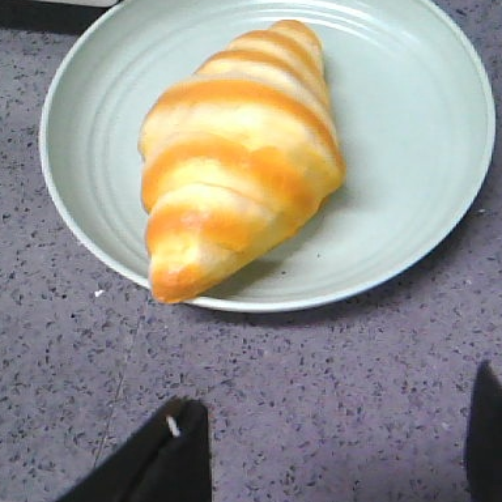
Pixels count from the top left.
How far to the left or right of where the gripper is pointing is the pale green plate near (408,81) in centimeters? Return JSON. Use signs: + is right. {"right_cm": 3.8}
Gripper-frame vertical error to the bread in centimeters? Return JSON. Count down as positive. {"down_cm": -2.4}
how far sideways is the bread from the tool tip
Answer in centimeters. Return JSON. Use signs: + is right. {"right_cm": -3.3}
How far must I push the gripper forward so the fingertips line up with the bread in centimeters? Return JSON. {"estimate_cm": 13.7}
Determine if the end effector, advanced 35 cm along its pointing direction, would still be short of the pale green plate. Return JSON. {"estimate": false}
